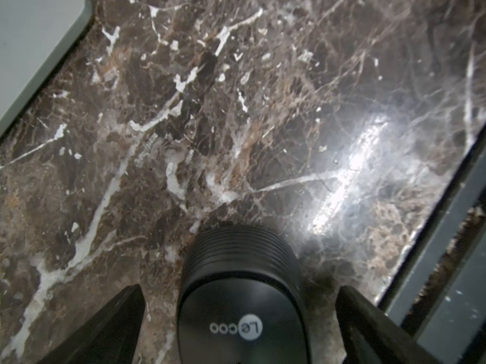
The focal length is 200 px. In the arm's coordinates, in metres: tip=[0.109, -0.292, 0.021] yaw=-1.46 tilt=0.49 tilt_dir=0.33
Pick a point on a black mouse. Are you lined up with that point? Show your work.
Black mouse: pixel (243, 303)
Spot straight below the gripper: (238, 297)
Error right in the image: about 0.004 m
Error up in the image: about 0.007 m (measured in the arm's xy plane; from this camera angle, the point appears below the landing spot)
Image right, in the arm's axes = (cos(yaw), sin(yaw)) = (cos(-1.46), sin(-1.46)) = (0.111, -0.994)
Image up, in the arm's axes = (-sin(yaw), cos(yaw)) = (0.994, 0.111)
Move = error right * image right + error up * image up = 0.004 * (0.111, -0.994) + 0.007 * (0.994, 0.111) = (0.007, -0.003) m
Goal = tip + move = (0.109, -0.292) + (0.007, -0.003) = (0.116, -0.295) m
Distance to move = sqrt(0.007^2 + (-0.003)^2) = 0.008 m
Lined up (within 0.02 m)? 0.008 < 0.02, so yes
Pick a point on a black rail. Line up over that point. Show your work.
Black rail: pixel (470, 252)
Spot straight below the gripper: (238, 297)
Error right in the image: about 0.109 m
Error up in the image: about 0.019 m
Image right, in the arm's axes = (cos(yaw), sin(yaw)) = (cos(-1.46), sin(-1.46)) = (0.111, -0.994)
Image up, in the arm's axes = (-sin(yaw), cos(yaw)) = (0.994, 0.111)
Move = error right * image right + error up * image up = 0.109 * (0.111, -0.994) + 0.019 * (0.994, 0.111) = (0.031, -0.106) m
Goal = tip + move = (0.109, -0.292) + (0.031, -0.106) = (0.140, -0.398) m
Distance to move = sqrt(0.031^2 + (-0.106)^2) = 0.110 m
Lined up before moving (within 0.02 m)? 0.110 >= 0.02, so no
